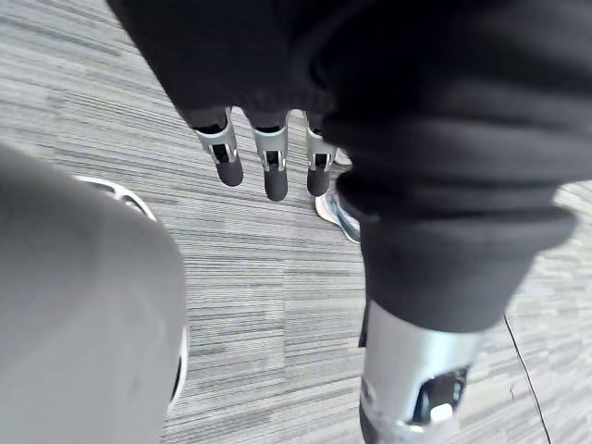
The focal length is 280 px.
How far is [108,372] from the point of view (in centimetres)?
11.8

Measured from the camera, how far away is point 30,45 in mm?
505

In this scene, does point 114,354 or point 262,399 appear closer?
point 114,354

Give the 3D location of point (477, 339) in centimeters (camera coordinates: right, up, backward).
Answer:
(4.6, -2.9, -7.4)

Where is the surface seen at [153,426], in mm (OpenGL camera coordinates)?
(-80, -105, -149)

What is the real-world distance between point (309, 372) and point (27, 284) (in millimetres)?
699

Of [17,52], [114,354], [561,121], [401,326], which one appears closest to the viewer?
[561,121]

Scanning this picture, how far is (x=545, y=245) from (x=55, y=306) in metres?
0.148

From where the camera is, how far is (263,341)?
0.646 m

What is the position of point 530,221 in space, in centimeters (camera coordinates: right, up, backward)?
(4.9, 0.2, -6.0)

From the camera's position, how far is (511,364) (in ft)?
3.826

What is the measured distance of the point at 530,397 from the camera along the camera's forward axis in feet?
3.958

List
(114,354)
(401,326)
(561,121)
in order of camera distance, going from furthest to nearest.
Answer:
(114,354) > (401,326) > (561,121)

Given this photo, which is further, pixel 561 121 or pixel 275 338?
pixel 275 338

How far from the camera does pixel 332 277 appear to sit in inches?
30.53

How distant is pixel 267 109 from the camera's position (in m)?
0.092

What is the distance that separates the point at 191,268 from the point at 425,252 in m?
0.595

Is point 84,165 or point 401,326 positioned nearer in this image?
point 401,326

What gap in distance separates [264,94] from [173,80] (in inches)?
1.05

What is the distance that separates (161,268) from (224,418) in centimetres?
56.3

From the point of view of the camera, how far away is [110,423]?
4.67 inches

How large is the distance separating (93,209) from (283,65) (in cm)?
10.8

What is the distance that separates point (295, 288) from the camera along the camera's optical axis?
2.335ft
